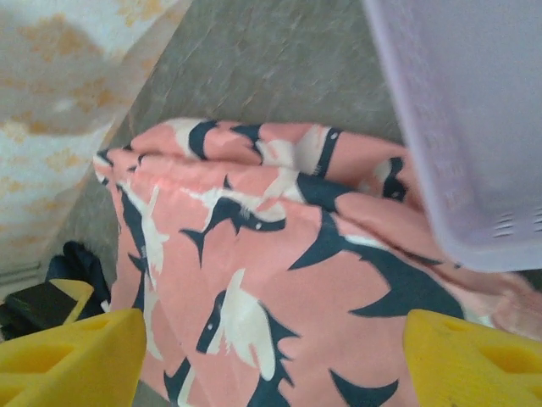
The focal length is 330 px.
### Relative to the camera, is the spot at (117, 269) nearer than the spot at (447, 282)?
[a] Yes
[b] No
b

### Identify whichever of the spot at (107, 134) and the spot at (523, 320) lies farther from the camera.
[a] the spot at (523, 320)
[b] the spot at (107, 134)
b

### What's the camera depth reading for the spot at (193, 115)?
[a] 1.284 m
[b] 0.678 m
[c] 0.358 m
c

